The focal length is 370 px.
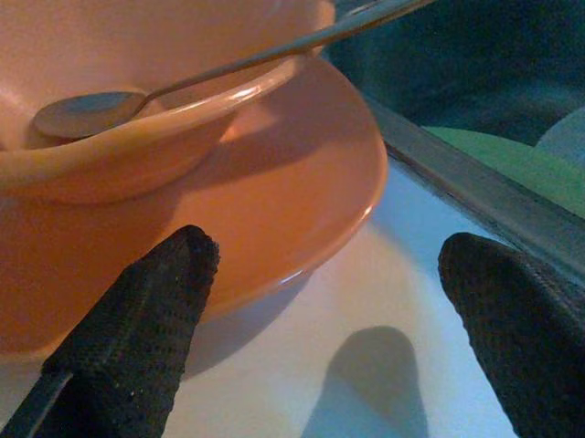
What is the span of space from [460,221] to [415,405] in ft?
0.25

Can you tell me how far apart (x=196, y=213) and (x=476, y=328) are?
96 millimetres

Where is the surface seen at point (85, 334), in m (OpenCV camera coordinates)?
(-0.034, 0.019, 0.061)

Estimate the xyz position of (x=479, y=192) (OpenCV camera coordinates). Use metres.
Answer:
(0.081, -0.012, 0.162)

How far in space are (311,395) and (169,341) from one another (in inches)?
2.15

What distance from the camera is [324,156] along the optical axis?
14.6 cm

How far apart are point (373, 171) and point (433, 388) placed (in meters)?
0.07

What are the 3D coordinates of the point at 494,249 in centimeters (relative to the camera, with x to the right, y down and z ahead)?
(4.5, 0.7, 8.2)

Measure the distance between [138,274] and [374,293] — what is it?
0.08 meters

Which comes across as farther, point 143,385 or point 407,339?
point 407,339

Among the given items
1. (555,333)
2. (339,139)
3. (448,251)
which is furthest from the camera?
(339,139)

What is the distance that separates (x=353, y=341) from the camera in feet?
0.39

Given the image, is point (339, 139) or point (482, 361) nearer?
point (482, 361)

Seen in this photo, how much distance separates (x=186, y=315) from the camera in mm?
82

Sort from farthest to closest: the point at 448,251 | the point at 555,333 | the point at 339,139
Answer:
1. the point at 339,139
2. the point at 448,251
3. the point at 555,333

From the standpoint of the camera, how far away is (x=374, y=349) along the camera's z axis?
11.8 cm

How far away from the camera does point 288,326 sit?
0.12 m

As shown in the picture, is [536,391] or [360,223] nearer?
[536,391]

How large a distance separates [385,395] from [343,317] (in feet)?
0.09

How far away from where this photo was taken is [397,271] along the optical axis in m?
0.14

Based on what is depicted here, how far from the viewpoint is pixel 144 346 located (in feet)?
0.21

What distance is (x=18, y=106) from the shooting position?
15.7cm

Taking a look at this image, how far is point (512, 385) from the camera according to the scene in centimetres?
7.2
